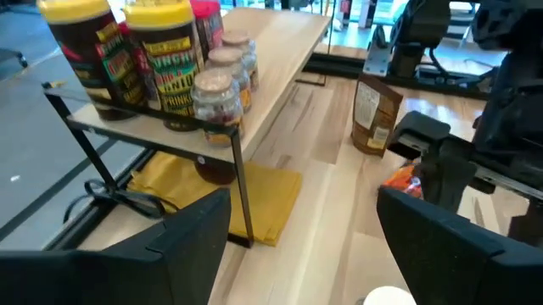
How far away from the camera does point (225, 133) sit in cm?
21.9

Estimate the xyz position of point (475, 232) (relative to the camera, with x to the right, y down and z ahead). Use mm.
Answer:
(50, 19, 67)

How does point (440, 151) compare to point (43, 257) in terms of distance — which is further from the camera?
point (440, 151)

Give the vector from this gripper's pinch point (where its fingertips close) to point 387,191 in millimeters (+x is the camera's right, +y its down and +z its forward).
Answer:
(31, -6, -11)

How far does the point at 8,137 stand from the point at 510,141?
239.9cm

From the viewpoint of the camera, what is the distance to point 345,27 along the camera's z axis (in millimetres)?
2888

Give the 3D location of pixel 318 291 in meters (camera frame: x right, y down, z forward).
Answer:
(0.048, 0.149, 0.297)

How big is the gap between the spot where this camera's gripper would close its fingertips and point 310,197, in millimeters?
283

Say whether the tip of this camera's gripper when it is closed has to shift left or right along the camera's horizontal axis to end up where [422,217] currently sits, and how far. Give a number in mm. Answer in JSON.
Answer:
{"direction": "right", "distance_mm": 32}

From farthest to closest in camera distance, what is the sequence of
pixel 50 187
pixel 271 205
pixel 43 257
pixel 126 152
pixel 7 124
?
pixel 7 124 > pixel 50 187 > pixel 126 152 > pixel 271 205 > pixel 43 257

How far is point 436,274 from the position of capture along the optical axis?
7.2cm

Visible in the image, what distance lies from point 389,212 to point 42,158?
204.1 centimetres

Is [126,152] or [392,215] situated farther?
[126,152]

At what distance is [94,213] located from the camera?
356 mm

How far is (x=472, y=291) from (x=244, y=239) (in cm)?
29.6

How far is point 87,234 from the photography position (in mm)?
350

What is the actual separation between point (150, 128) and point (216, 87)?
0.100m

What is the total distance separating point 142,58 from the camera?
0.271 m

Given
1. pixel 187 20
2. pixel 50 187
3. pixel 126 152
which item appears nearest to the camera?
pixel 187 20

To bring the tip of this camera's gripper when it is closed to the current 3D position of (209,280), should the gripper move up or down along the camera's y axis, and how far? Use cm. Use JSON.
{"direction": "down", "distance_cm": 1.9}

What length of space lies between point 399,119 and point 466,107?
15.1 cm

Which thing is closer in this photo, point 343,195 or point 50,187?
point 343,195

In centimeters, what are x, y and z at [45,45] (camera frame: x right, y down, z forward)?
(-228.9, -110.4, 271.6)

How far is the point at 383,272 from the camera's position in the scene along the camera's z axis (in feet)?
1.019

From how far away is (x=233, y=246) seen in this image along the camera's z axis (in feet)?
1.102

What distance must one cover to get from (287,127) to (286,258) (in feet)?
0.811

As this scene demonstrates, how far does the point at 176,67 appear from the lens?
0.224 metres
